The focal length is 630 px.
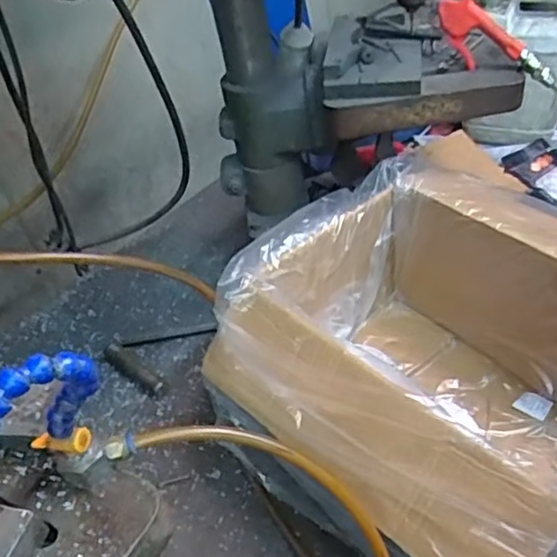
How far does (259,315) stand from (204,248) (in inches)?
19.46

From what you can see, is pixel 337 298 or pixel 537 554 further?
pixel 337 298

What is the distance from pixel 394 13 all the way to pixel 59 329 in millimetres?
703

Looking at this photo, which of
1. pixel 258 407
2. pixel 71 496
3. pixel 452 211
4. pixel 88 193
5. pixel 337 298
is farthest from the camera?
pixel 88 193

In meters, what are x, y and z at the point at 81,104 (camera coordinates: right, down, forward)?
(-0.348, -0.306, 1.203)

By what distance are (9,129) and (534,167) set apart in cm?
91.5

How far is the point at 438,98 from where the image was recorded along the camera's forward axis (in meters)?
0.805

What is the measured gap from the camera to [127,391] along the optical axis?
931 mm

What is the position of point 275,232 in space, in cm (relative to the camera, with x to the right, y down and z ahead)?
(-0.2, -5.6, 80.3)

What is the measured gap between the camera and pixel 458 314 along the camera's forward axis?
0.851 metres

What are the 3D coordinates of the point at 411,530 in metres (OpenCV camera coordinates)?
(0.118, 0.224, 0.531)

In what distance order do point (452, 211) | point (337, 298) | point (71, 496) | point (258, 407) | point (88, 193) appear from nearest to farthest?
1. point (71, 496)
2. point (258, 407)
3. point (452, 211)
4. point (337, 298)
5. point (88, 193)

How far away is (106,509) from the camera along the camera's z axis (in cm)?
42.5

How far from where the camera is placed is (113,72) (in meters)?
1.204

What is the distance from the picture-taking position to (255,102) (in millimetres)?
891

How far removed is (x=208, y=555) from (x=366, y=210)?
0.465 m

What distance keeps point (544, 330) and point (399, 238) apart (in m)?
0.237

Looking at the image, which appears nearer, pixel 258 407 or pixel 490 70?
pixel 258 407

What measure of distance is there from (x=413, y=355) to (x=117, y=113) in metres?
0.758

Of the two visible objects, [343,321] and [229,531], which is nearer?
[229,531]

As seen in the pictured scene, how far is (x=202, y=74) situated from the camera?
5.109 feet

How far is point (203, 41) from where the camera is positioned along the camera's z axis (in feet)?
4.828

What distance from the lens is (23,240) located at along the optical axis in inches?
49.04
